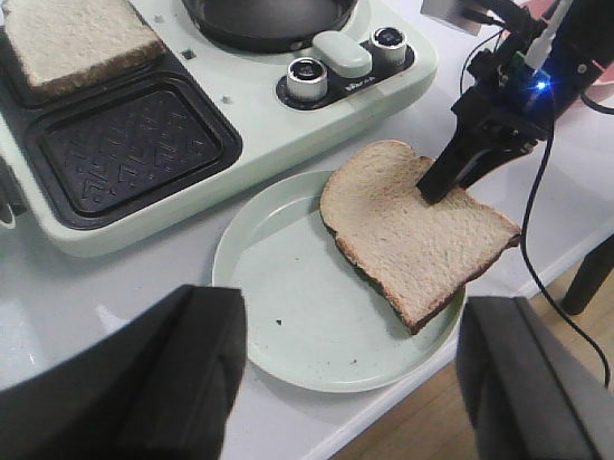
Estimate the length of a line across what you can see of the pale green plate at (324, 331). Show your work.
Physical size ≈ 17.5 cm
Opposite edges: (234, 217), (410, 372)
Size in the image = √((410 − 234)² + (372 − 217)²) = 235 px
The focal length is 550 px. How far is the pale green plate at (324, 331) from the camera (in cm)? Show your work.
Distance = focal length × physical size ÷ size in the image = 550 × 17.5 ÷ 235 = 41.0 cm
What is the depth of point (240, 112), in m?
0.440
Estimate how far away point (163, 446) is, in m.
0.072
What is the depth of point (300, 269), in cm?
41.9
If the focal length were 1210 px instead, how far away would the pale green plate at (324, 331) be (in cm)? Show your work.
Distance = focal length × physical size ÷ size in the image = 1210 × 17.5 ÷ 235 = 90.1 cm
